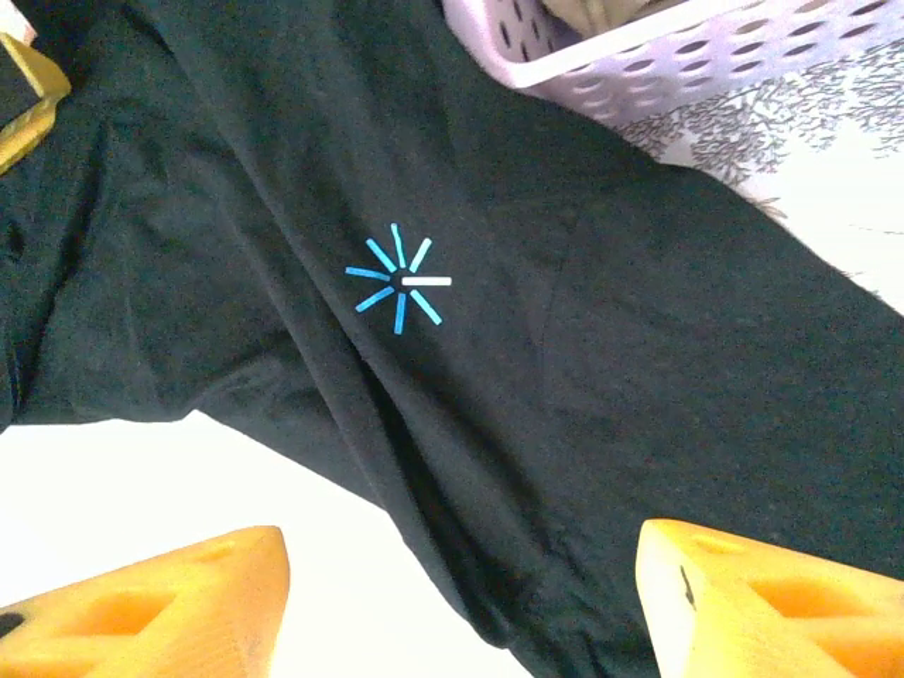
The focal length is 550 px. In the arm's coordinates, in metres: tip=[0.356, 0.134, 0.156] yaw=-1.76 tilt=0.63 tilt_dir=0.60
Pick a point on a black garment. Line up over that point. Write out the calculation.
Black garment: at (636, 353)
Where the gripper would land: (622, 422)
Error right in the picture ≈ 0.006 m
Error up in the picture ≈ 0.028 m
Picture right, in the arm's axes = (cos(yaw), sin(yaw)) = (cos(-1.76), sin(-1.76)) = (-0.188, -0.982)
Picture up, in the arm's axes = (-sin(yaw), cos(yaw)) = (0.982, -0.188)
Move = error right × picture right + error up × picture up = 0.006 × (-0.188, -0.982) + 0.028 × (0.982, -0.188) = (0.026, -0.011) m
Target = tip + move = (0.356, 0.134) + (0.026, -0.011) = (0.382, 0.123) m
Length of the move = √(0.026² + (-0.011)²) = 0.028 m
Lined up already (within 0.02 m)? 0.028 ≥ 0.02, so no
